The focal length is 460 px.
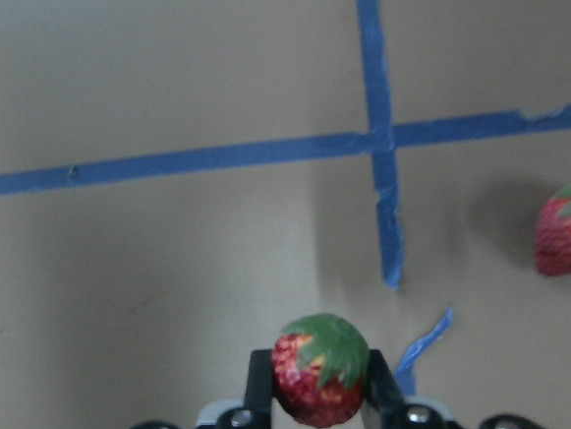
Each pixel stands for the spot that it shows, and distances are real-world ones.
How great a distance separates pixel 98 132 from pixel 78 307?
0.268 feet

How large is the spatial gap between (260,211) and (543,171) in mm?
114

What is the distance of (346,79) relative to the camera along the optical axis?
0.185 metres

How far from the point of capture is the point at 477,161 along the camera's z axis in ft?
0.599

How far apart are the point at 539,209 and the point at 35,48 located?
0.737 ft

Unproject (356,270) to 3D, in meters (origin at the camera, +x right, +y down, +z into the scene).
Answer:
(0.030, 0.023, 0.193)

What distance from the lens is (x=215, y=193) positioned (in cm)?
19.7

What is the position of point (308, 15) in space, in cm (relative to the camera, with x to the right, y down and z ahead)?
(0.9, -8.1, 18.5)

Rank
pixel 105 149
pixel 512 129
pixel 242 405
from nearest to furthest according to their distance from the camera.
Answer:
pixel 242 405, pixel 512 129, pixel 105 149

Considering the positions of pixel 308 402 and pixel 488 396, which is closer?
pixel 308 402

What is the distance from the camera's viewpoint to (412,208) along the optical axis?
7.38 inches

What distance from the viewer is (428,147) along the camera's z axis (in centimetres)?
18.4

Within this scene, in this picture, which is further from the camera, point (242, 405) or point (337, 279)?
point (337, 279)

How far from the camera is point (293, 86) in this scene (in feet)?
0.618

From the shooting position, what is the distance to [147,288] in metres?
0.206

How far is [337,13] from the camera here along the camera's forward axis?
183mm

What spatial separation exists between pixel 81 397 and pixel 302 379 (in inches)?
5.56

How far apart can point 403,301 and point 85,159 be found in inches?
5.99

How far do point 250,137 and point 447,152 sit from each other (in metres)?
0.081

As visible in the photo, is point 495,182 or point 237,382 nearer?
point 495,182

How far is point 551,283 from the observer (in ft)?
0.605

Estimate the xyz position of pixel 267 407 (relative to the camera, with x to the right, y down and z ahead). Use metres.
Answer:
(-0.005, 0.051, 0.120)

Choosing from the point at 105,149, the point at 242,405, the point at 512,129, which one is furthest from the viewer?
the point at 105,149
